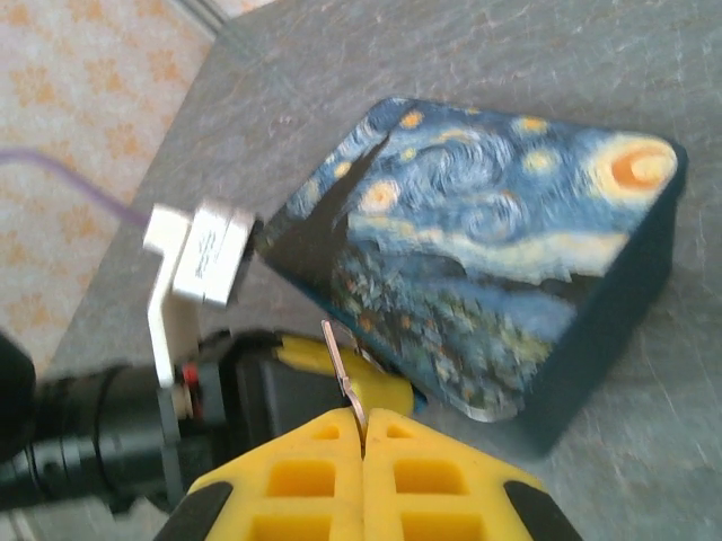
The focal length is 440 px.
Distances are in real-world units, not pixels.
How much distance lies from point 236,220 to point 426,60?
0.903 ft

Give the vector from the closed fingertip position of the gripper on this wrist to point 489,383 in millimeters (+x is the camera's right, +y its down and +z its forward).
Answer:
(41, 4, 53)

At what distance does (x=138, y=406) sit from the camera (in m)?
0.180

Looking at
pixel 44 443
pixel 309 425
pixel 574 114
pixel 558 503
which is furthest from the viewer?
pixel 574 114

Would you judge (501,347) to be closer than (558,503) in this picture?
Yes

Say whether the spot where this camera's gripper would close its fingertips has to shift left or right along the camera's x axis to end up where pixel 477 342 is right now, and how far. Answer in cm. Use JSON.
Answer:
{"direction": "right", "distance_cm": 3.9}

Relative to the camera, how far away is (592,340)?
164 millimetres

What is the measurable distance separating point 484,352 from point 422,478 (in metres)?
0.086

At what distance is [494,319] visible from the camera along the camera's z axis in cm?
15.6

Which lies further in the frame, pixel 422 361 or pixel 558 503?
pixel 558 503

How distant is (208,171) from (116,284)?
0.192 meters

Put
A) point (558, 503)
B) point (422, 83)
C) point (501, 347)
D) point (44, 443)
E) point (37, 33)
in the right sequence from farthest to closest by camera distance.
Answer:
point (37, 33) > point (422, 83) > point (558, 503) > point (44, 443) > point (501, 347)

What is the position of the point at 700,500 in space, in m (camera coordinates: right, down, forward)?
(0.134, 0.094, 0.175)

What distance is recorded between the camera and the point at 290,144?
1.482 ft

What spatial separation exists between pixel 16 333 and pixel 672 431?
75.1 centimetres

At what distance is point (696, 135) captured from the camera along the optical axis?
0.751 ft

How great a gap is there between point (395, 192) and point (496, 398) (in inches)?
4.36

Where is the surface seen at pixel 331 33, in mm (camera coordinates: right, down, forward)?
(-39, -263, 494)

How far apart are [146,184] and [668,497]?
0.673 metres

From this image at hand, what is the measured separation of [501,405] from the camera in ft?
0.464

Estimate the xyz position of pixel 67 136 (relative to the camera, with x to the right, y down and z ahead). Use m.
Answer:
(-0.427, -0.186, 0.624)

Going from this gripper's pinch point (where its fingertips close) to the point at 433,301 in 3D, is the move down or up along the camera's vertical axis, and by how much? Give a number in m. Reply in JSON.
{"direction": "up", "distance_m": 0.021}

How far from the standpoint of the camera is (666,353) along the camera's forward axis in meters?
0.200

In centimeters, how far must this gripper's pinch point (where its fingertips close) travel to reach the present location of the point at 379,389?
9.7

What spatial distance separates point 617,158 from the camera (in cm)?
16.3

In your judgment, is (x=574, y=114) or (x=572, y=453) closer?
(x=572, y=453)

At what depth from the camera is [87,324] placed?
0.573m
